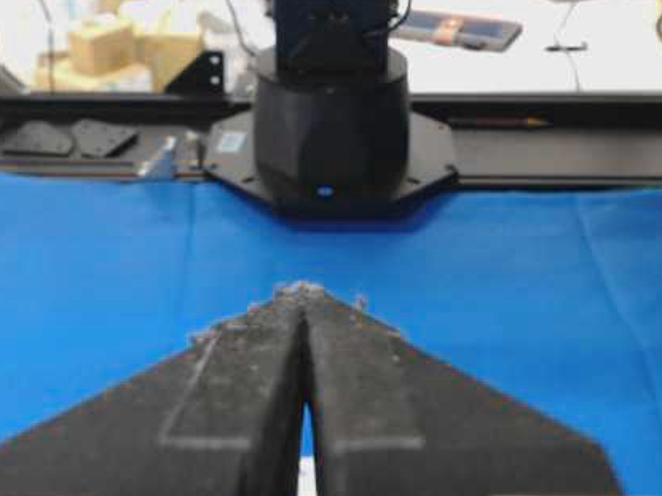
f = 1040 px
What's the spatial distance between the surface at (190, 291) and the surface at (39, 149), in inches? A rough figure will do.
About 11 inches apart.

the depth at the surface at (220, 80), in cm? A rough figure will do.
Its depth is about 99 centimeters.

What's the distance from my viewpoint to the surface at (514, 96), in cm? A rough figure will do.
Approximately 96 centimeters.

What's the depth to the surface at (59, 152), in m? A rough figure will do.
Around 0.90 meters.

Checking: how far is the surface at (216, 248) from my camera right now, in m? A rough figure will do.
Maybe 0.74 meters.

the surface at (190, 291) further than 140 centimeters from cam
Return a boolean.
False

